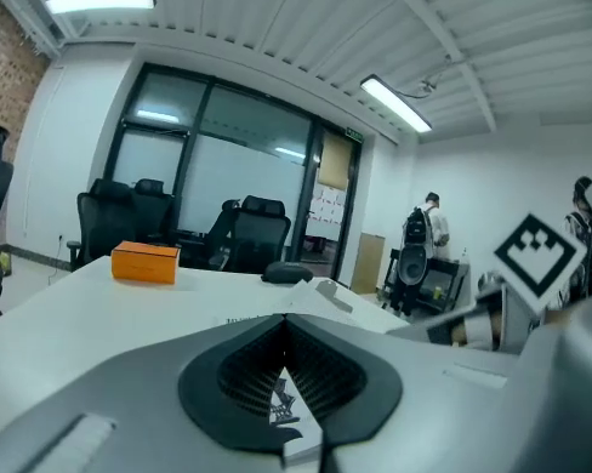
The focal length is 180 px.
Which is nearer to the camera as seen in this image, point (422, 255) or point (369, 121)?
point (422, 255)

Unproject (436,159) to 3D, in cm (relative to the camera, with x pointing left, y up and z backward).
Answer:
(-229.0, 121.2, -244.6)

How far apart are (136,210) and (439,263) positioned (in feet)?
10.435

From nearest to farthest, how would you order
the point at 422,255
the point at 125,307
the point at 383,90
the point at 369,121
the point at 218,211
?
the point at 125,307
the point at 383,90
the point at 422,255
the point at 218,211
the point at 369,121

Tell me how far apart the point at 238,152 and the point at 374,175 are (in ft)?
6.771

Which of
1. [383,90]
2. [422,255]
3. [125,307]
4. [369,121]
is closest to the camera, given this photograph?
[125,307]

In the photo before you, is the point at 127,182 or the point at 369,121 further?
the point at 369,121

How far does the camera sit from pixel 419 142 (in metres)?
2.689

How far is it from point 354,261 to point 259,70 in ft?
9.509

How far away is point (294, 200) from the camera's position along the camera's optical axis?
2.541m

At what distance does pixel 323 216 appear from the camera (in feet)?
9.131

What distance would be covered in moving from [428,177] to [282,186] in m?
2.369

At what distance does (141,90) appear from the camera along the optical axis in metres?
1.401

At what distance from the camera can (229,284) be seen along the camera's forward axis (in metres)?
0.468

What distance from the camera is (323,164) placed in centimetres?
265.1

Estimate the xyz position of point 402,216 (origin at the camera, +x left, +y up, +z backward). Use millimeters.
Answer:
(-1748, 315, -2795)

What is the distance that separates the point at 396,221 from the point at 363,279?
1106mm

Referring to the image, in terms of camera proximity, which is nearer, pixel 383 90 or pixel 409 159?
pixel 383 90

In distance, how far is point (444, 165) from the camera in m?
2.328

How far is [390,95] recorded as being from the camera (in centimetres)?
147.7

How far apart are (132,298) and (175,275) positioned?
0.119 m

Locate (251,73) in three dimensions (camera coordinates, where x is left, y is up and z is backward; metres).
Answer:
(0.501, 1.968, -1.691)

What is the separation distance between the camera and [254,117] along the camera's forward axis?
211.7 cm
